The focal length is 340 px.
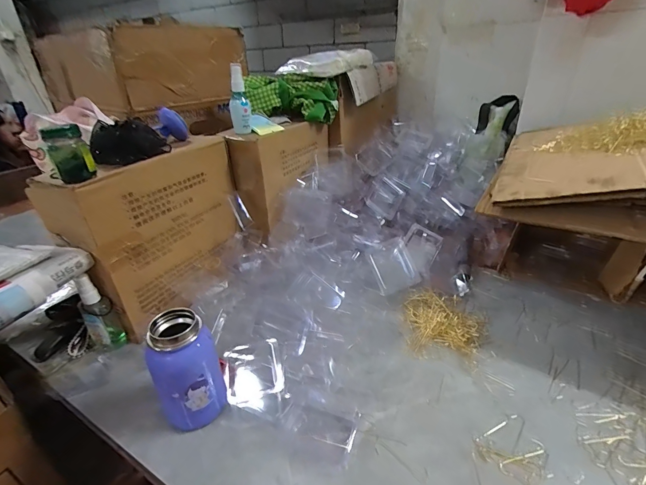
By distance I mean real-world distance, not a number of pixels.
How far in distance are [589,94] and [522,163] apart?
12.86 inches

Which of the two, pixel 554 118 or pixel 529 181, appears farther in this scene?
pixel 554 118

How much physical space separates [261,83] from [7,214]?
1004mm

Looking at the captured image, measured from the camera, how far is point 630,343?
1.722ft

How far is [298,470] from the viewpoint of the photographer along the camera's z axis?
37.5cm

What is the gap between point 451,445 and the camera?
1.291 ft

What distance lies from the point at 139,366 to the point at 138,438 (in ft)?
0.39

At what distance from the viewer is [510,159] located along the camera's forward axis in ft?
2.07

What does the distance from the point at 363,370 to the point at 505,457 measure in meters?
0.19

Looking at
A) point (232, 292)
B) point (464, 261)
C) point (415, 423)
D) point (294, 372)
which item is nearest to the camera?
point (415, 423)

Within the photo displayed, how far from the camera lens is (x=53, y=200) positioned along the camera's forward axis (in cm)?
45.1

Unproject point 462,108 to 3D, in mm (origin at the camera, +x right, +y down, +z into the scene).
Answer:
(409, -391, 992)

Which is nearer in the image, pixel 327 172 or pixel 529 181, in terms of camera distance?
pixel 529 181

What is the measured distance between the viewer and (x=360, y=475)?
367 mm

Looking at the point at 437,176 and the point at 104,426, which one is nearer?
the point at 104,426

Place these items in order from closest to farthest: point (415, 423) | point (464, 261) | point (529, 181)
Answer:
point (415, 423), point (529, 181), point (464, 261)

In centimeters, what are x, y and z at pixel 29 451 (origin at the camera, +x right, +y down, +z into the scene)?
(-43.7, 31.0, 50.5)

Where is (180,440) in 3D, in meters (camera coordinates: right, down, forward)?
(-0.172, 0.239, 0.410)

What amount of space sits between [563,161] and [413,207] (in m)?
0.28

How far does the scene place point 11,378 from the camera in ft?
3.02

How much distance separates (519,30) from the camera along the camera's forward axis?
33.22 inches

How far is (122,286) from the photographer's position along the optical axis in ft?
1.71

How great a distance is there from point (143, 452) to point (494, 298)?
1.949 feet
